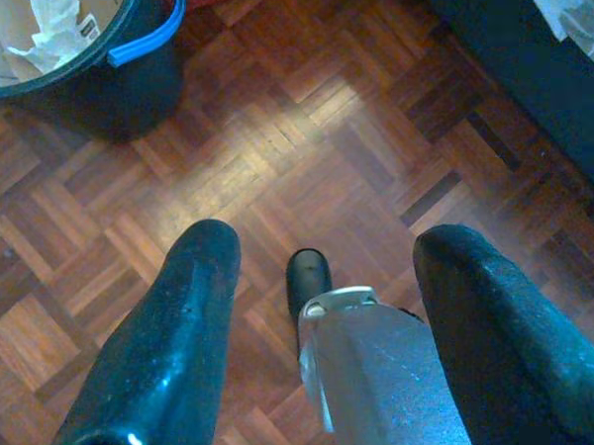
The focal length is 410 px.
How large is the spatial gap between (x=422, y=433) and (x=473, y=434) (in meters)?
0.047

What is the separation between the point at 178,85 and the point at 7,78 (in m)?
0.221

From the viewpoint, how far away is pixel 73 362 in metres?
0.619

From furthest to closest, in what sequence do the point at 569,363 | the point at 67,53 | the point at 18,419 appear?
1. the point at 18,419
2. the point at 67,53
3. the point at 569,363

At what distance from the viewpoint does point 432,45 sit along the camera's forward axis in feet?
2.193

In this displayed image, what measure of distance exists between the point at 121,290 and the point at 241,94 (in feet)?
1.220

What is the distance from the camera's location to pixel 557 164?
0.664m

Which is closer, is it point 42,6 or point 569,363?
point 569,363

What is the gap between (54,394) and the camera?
61.4cm

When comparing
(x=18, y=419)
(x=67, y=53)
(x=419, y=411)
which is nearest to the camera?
(x=419, y=411)

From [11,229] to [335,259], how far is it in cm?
52.2

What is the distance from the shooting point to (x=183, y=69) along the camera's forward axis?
0.647 meters

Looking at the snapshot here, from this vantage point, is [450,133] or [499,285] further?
[450,133]

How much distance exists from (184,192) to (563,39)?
563 millimetres

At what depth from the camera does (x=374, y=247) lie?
649mm

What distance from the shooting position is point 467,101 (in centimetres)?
66.5

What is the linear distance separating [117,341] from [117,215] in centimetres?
63.4

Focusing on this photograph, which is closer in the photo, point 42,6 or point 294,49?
point 42,6

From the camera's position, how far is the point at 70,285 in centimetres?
62.7

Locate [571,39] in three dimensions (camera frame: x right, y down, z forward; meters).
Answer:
(0.334, -0.224, 0.474)

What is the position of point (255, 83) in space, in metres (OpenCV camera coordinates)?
(-0.069, -0.231, 0.654)

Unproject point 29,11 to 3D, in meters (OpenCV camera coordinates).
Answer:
(-0.341, -0.269, 0.497)

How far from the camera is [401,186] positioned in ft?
2.151
